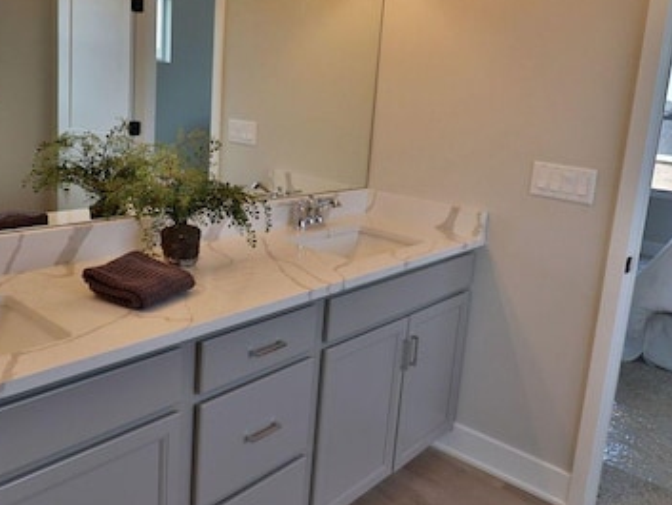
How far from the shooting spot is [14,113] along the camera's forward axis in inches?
58.0

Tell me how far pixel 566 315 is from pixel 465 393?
50 cm

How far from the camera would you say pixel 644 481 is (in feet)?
7.85

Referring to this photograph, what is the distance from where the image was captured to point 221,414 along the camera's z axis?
142cm

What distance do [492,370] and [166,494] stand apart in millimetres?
1352

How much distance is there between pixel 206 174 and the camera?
194cm

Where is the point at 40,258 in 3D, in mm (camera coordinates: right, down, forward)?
(-745, 13, 1562)

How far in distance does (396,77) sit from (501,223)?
0.68 metres

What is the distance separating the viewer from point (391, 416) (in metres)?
2.03

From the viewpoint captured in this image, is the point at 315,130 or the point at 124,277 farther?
the point at 315,130

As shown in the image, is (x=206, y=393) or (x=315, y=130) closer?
(x=206, y=393)

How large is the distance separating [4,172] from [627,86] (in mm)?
1742

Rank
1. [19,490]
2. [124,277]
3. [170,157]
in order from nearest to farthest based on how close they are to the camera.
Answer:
[19,490]
[124,277]
[170,157]

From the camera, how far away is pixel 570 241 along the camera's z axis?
209cm

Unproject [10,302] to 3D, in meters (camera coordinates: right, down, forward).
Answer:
(-0.70, 0.11, 1.34)

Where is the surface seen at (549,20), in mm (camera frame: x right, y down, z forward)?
(677, -741, 1997)

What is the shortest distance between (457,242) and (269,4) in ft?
3.38

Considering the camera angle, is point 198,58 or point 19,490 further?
point 198,58

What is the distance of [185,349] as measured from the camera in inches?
51.3

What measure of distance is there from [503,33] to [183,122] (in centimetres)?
110

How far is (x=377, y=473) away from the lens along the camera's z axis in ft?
6.68

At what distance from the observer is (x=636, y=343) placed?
3352 mm

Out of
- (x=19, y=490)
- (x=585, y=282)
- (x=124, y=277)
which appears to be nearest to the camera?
(x=19, y=490)
